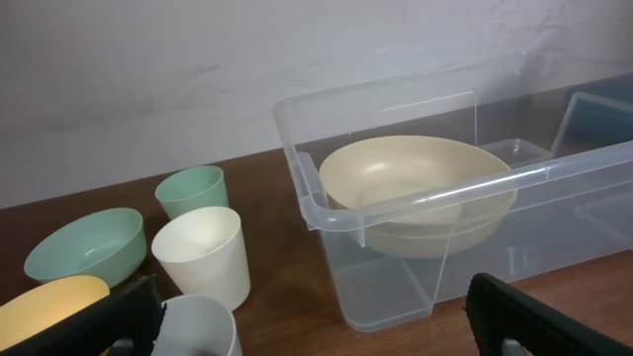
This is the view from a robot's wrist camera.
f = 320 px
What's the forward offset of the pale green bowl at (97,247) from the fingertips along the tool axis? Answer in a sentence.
The forward distance from the fingertips along the gripper's axis to the pale green bowl at (97,247) is 0.262 meters.
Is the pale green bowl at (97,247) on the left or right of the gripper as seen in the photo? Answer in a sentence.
The pale green bowl at (97,247) is positioned to the gripper's left.
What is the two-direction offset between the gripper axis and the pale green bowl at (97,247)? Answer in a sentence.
To center the pale green bowl at (97,247) on the tool axis, the gripper moves 0.287 meters left and 0.192 meters down.
